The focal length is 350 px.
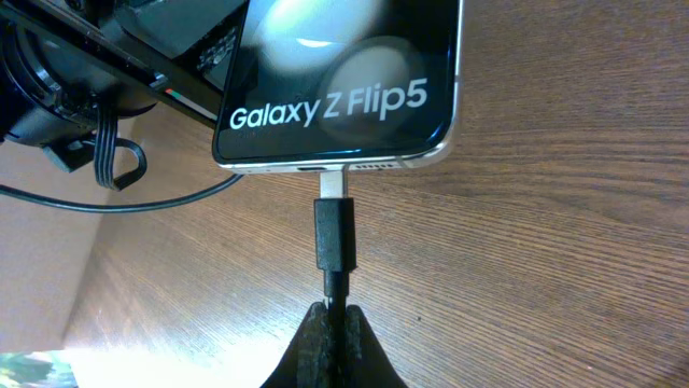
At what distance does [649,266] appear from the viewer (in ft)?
0.471

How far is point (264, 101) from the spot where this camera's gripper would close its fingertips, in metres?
0.065

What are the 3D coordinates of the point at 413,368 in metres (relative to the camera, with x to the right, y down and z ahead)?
(0.041, 0.099, 0.197)

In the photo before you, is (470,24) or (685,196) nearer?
(685,196)

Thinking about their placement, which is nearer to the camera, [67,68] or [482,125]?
[67,68]

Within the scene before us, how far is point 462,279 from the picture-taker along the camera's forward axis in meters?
0.192

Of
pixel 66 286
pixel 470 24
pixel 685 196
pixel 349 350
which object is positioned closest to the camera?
pixel 349 350

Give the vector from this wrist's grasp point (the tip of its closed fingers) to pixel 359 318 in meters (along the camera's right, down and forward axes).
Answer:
(0.004, -0.005, -0.013)

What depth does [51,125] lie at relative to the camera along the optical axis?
17.4 centimetres

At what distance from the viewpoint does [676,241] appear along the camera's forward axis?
0.140m

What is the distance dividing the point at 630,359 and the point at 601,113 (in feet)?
0.363

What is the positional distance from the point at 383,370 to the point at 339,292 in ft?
0.095

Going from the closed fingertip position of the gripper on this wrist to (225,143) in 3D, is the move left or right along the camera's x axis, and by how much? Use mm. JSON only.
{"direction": "left", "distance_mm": 35}

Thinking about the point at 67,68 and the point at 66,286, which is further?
the point at 66,286

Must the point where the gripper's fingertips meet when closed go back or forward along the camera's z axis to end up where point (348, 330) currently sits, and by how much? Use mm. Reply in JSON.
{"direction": "back", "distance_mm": 19}

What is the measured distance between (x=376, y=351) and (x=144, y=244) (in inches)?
20.39

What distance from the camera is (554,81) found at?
187 millimetres

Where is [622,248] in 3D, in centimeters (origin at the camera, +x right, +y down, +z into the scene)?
(12.3, 2.4, 15.1)

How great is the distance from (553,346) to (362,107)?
0.148m

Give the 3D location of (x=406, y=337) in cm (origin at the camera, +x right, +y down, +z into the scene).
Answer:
(3.8, 8.5, 20.4)

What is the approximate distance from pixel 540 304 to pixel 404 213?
0.091 m

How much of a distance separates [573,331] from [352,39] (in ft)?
0.513

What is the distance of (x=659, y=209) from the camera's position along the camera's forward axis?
14.6 cm

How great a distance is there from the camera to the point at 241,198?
35.8cm

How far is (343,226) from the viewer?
8.9 centimetres

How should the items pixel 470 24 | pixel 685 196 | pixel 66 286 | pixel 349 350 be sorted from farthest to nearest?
pixel 66 286 > pixel 470 24 > pixel 685 196 > pixel 349 350

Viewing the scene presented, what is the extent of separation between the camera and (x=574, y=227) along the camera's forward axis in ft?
0.539
